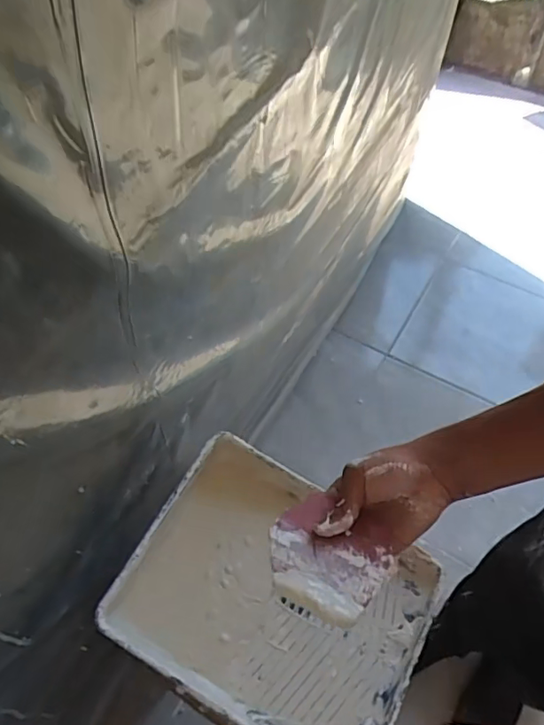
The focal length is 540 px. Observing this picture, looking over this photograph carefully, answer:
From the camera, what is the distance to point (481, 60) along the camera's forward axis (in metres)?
1.898

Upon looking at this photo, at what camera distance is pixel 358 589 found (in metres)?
0.417

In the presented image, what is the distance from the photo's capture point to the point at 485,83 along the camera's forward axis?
1978 millimetres

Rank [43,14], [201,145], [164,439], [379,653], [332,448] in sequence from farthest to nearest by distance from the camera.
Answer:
[332,448] > [164,439] > [379,653] > [201,145] > [43,14]

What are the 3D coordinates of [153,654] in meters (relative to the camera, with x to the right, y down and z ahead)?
(-0.133, 0.328, 0.605)

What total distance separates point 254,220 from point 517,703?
0.944 m

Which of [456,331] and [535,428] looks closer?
[535,428]

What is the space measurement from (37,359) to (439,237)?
4.284 feet

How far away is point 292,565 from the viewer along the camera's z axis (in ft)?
1.405

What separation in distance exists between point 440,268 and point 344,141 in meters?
0.696

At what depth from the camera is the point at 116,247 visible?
457 mm

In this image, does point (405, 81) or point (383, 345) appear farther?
point (383, 345)

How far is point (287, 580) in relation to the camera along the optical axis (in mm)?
417

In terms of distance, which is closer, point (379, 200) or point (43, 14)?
point (43, 14)

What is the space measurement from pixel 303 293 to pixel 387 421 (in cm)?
41.7

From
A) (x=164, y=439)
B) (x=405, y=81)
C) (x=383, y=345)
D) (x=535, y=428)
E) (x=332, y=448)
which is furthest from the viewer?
(x=383, y=345)

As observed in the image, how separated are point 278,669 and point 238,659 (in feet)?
0.165

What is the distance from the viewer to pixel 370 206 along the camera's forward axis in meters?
1.273

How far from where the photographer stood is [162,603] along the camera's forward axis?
648 mm

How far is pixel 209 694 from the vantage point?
0.605 meters

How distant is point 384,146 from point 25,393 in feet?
3.200

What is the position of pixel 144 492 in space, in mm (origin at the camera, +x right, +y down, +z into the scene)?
(-178, 182, 756)

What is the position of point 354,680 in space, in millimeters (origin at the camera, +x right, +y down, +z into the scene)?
(100, 383, 648)
